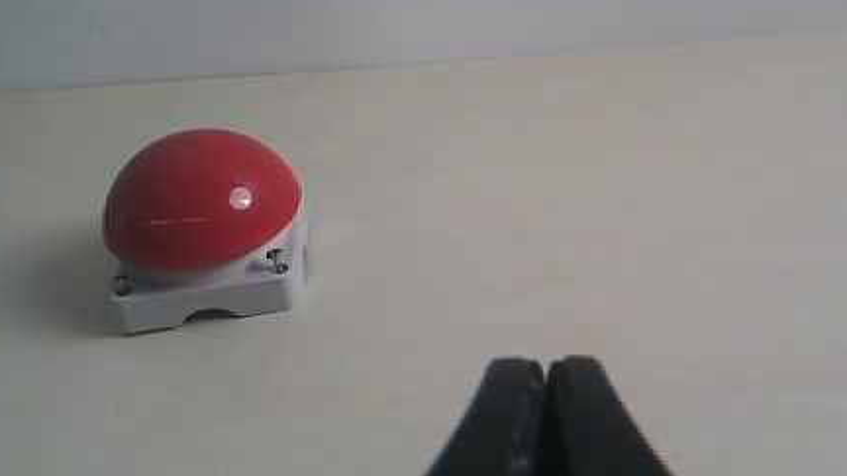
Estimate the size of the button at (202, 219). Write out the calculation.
Real span: about 8.6 cm
Edges: (192, 131), (214, 311)
Span in pixels = sqrt((214 - 192)^2 + (311 - 131)^2) = 181 px
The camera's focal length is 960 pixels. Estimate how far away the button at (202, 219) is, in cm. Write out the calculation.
Distance = focal length * real span / span in pixels = 960 * 8.6 / 181 = 45.6 cm
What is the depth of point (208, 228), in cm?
43.6
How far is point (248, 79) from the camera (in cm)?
69.7
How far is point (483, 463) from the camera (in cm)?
9.0
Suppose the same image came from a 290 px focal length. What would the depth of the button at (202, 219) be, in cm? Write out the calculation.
Distance = focal length * real span / span in pixels = 290 * 8.6 / 181 = 13.8 cm
